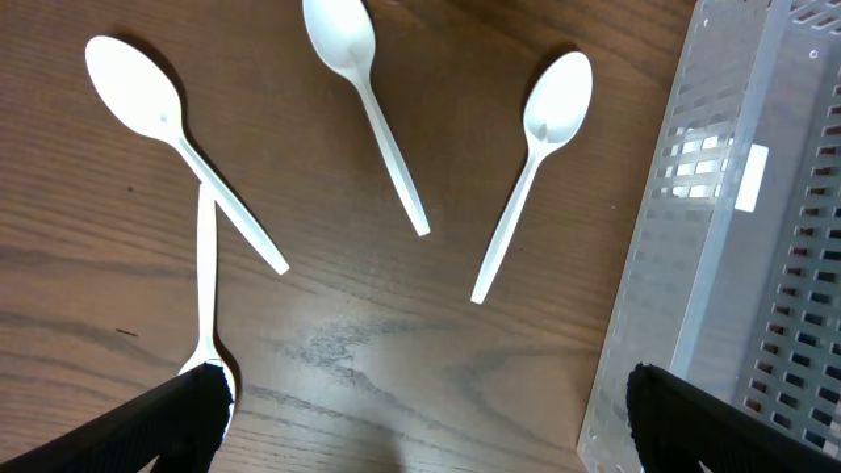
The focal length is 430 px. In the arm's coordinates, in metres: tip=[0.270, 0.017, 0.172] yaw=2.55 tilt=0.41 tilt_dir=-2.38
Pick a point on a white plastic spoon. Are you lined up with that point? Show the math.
White plastic spoon: at (136, 90)
Spot straight below the gripper: (397, 272)
Offset right in the picture ≈ -0.154 m
Offset up in the picture ≈ 0.110 m
Picture right, in the arm's axes = (cos(yaw), sin(yaw)) = (cos(2.55), sin(2.55)) = (-0.830, 0.558)
Picture up, in the arm's axes = (-sin(yaw), cos(yaw)) = (-0.558, -0.830)
Move = offset right × picture right + offset up × picture up = -0.154 × (-0.830, 0.558) + 0.110 × (-0.558, -0.830) = (0.066, -0.177) m
Goal = tip + move = (0.270, 0.017) + (0.066, -0.177) = (0.336, -0.160) m
Length of the move = √(0.066² + (-0.177)²) = 0.189 m
Lined up (within 0.02 m)? 0.189 ≥ 0.02, so no
